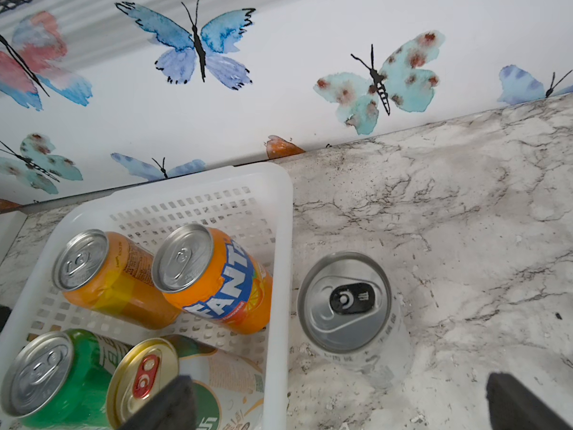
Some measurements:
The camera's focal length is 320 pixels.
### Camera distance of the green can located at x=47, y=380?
25.3 centimetres

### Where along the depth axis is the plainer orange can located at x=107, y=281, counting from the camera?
29.6 centimetres

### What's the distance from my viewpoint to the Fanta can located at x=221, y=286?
25.8 centimetres

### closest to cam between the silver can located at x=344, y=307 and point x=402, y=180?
The silver can located at x=344, y=307

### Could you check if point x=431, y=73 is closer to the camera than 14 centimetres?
No

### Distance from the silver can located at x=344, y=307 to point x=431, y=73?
30.1 centimetres

